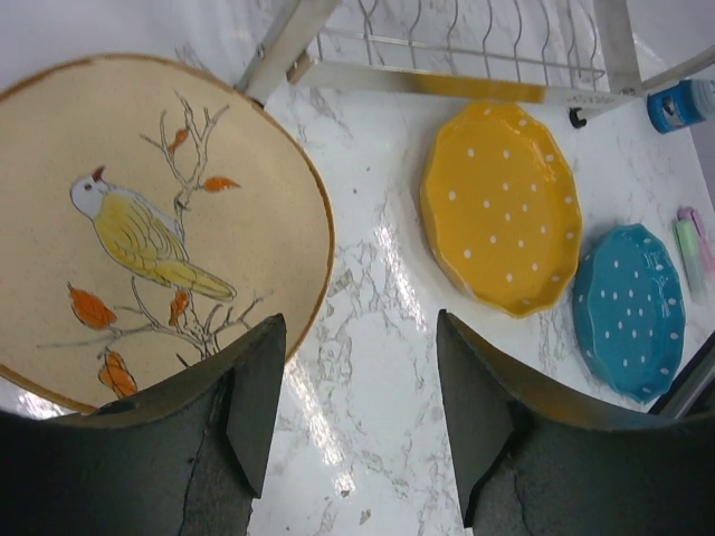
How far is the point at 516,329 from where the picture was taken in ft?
1.342

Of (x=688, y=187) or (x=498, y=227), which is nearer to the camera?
(x=498, y=227)

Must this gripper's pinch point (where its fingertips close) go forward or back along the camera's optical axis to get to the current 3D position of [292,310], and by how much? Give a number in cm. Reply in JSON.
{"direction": "forward", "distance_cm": 12.8}

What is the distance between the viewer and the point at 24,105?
0.213 metres

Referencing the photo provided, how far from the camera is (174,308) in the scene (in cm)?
25.1

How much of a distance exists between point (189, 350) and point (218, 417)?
18.6cm

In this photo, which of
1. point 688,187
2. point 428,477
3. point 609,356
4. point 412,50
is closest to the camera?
point 428,477

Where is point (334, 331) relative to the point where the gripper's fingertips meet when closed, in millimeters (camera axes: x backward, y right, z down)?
(-164, -19, 25)

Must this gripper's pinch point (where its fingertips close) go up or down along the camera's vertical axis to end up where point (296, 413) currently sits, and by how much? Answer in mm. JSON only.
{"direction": "down", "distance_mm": 78}

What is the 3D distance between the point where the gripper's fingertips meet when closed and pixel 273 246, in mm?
150

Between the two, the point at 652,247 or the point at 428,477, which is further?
the point at 652,247

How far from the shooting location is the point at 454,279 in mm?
359

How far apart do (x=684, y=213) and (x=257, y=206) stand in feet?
1.948

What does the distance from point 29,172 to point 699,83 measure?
2.235 ft

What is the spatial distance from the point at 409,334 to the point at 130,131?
0.771 feet

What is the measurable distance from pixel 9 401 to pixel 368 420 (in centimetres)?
21.3

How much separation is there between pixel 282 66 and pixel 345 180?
10.2 cm

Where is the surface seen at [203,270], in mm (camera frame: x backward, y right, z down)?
(-261, -96, 1)

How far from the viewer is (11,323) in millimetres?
209

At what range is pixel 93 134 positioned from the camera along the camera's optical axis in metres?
0.235

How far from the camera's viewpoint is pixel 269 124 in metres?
0.274

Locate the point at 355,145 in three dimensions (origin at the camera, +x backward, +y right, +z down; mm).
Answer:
(-337, -6, -96)

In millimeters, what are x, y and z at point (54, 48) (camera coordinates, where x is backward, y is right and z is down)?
(-241, -173, -123)

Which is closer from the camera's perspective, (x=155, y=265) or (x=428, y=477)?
(x=155, y=265)

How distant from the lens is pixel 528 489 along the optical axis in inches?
2.65

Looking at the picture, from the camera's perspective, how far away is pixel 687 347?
0.573 m

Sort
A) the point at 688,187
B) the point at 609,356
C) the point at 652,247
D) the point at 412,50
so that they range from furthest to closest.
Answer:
the point at 688,187 > the point at 652,247 > the point at 609,356 > the point at 412,50
